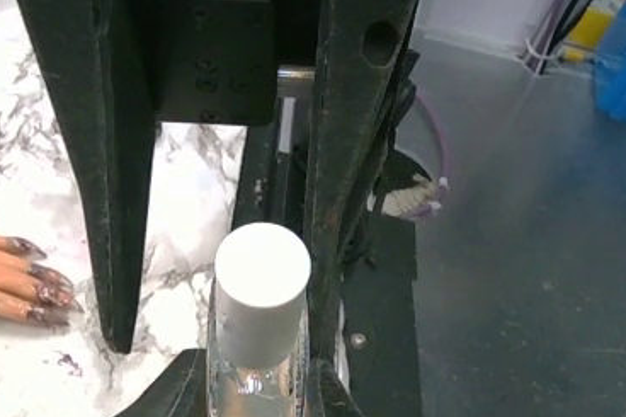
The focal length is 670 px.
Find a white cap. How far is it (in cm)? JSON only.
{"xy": [264, 264], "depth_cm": 10.8}
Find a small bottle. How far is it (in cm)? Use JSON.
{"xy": [256, 353], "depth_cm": 12.2}
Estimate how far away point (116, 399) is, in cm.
42.8
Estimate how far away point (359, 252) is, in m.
0.544
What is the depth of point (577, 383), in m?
0.520
